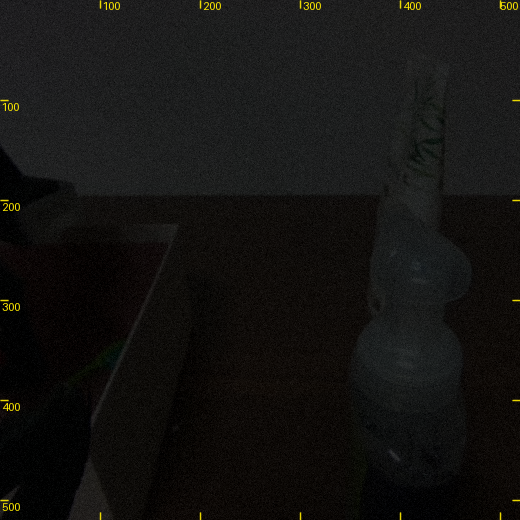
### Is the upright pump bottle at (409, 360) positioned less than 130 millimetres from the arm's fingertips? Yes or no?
yes

